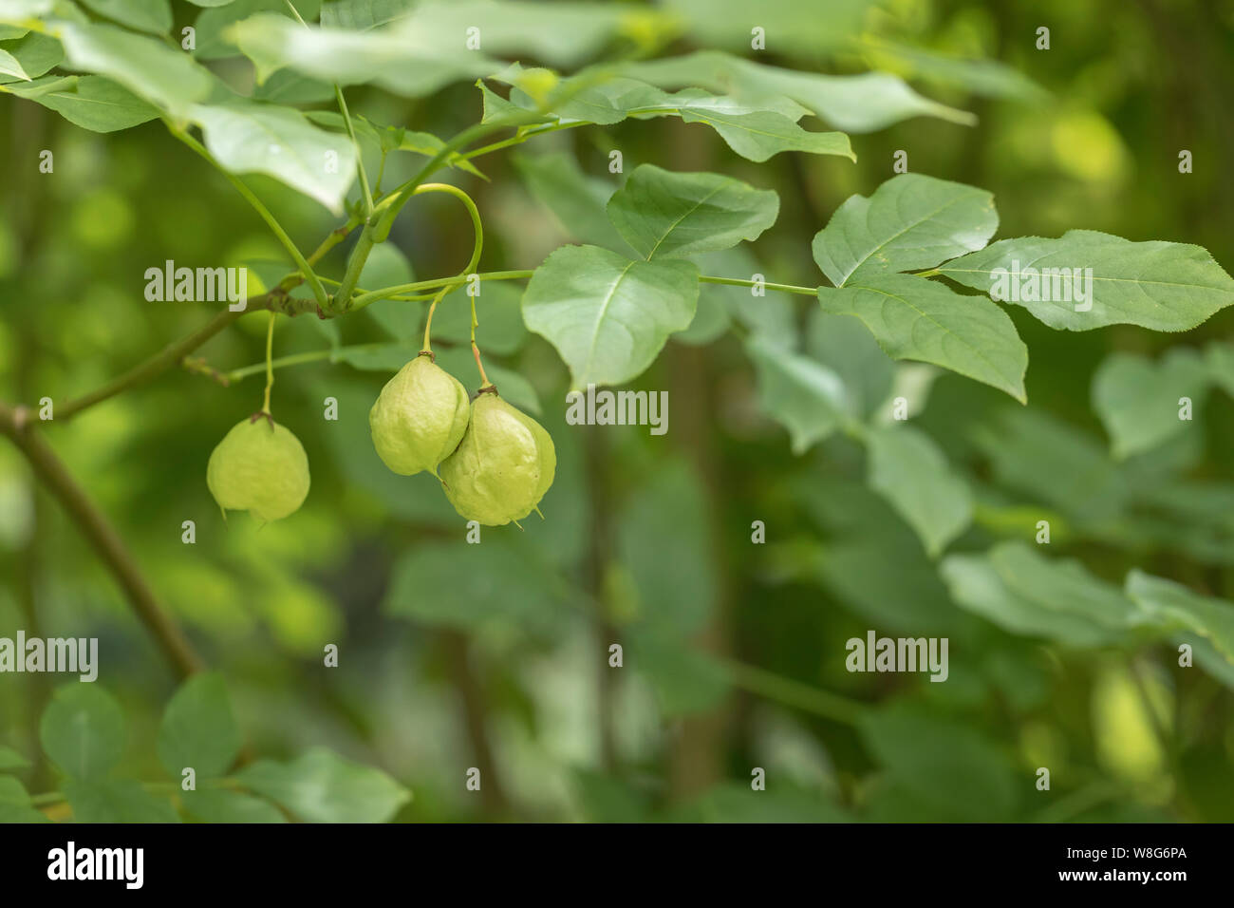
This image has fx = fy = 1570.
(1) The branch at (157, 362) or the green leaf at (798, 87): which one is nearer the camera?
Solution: green leaf
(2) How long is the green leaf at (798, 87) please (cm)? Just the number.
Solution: 8.1
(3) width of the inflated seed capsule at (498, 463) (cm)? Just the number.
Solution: 3.1
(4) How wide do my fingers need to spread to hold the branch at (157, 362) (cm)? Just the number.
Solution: 0.5
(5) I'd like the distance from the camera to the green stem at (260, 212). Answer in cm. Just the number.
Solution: 40.4
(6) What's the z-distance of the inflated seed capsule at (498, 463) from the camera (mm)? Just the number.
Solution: 407
